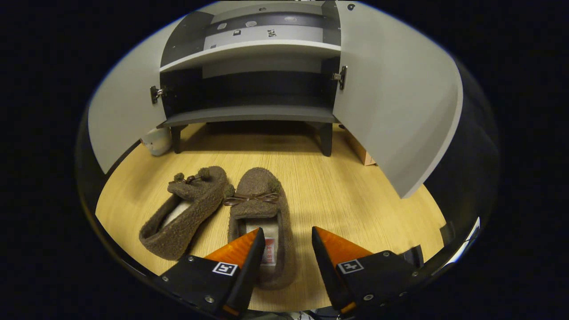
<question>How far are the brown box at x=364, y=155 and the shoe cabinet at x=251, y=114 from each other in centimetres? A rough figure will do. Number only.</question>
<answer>34</answer>
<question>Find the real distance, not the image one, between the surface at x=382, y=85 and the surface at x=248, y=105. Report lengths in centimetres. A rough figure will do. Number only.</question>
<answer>35</answer>
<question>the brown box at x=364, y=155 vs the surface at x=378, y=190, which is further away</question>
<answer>brown box at x=364, y=155</answer>
